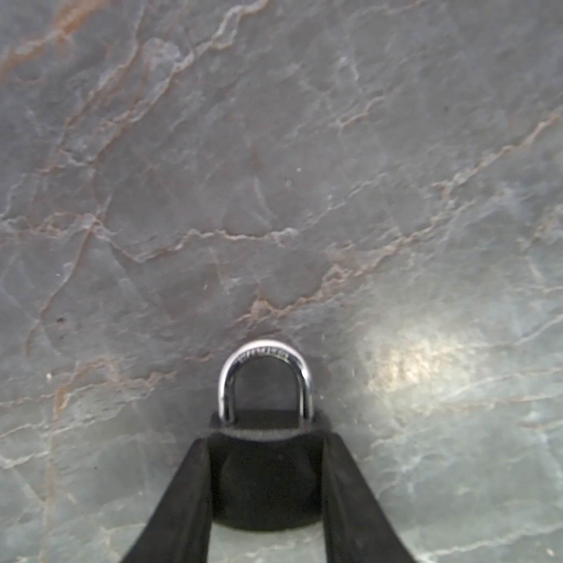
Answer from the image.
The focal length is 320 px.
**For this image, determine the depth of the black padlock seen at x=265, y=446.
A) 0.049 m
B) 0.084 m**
B) 0.084 m

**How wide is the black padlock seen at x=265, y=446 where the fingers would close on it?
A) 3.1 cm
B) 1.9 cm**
A) 3.1 cm

